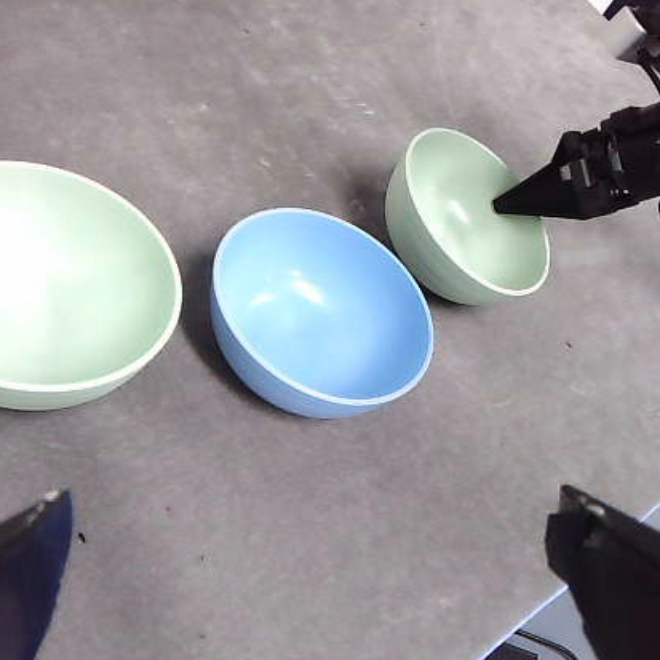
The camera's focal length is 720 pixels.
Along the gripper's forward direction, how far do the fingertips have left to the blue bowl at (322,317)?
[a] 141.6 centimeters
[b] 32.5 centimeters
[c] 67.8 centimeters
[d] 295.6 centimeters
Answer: b
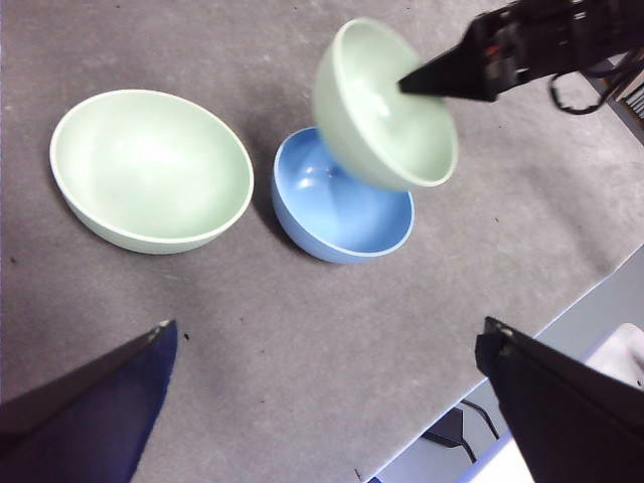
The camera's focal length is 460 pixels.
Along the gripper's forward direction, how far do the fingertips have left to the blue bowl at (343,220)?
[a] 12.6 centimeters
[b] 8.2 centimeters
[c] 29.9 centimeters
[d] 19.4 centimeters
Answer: c
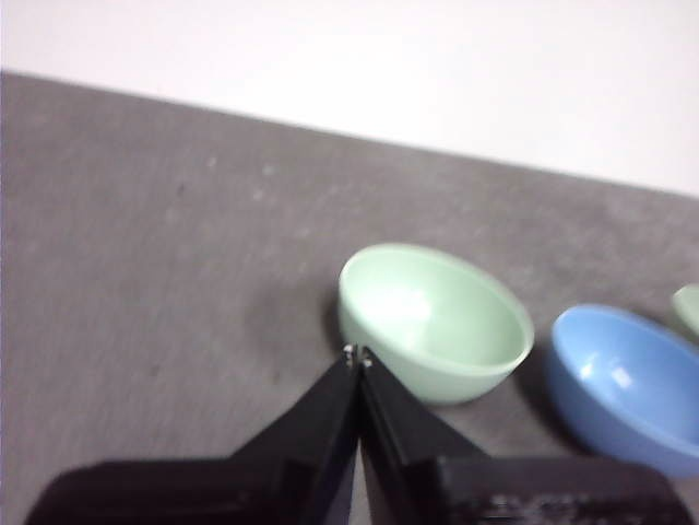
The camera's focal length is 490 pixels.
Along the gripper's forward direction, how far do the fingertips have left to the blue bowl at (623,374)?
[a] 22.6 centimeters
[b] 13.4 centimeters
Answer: a
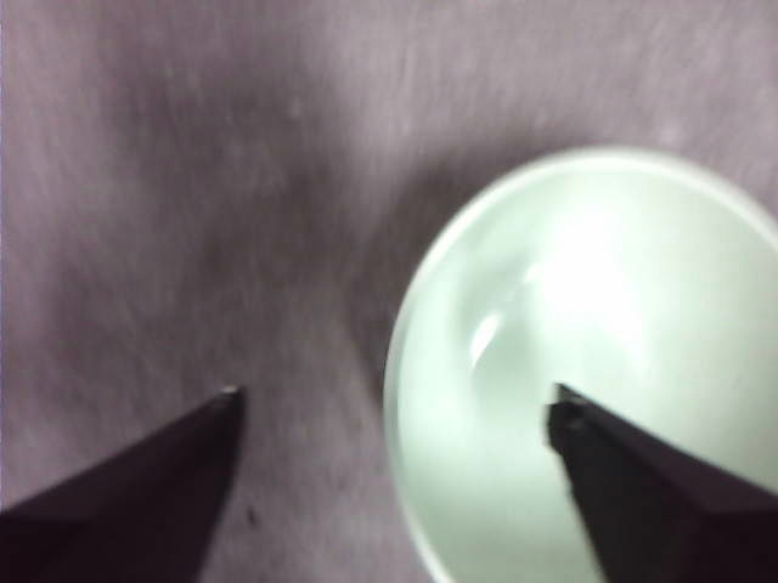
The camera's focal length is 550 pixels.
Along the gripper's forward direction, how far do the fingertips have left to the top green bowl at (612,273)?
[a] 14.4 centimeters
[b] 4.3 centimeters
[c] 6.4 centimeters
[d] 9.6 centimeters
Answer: c
